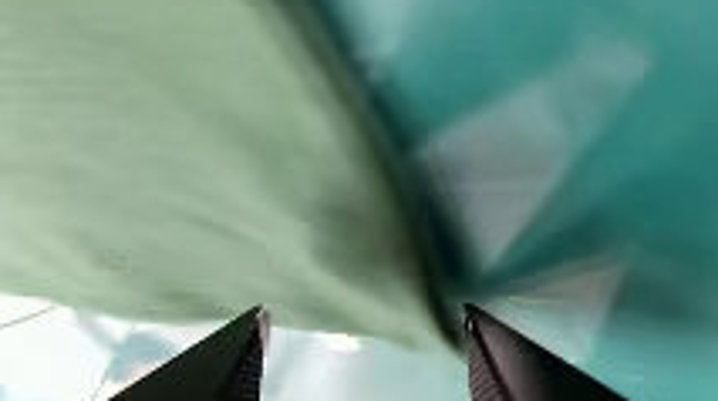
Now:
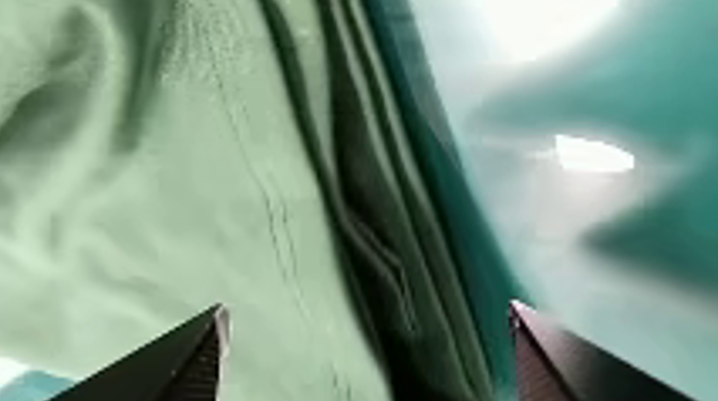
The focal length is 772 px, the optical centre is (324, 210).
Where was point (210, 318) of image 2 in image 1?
on the gripper
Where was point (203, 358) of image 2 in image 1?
on the gripper
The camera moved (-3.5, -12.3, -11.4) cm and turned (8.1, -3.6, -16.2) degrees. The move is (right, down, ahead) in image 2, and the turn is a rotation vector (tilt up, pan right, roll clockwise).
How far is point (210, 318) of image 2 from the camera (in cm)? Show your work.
Same point in image 1: it moves with the camera, so can't triangulate
Depth by eye ≈ 15.8 cm
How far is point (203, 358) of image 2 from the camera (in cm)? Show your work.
Same point in image 1: it moves with the camera, so can't triangulate
Depth by eye ≈ 14.8 cm
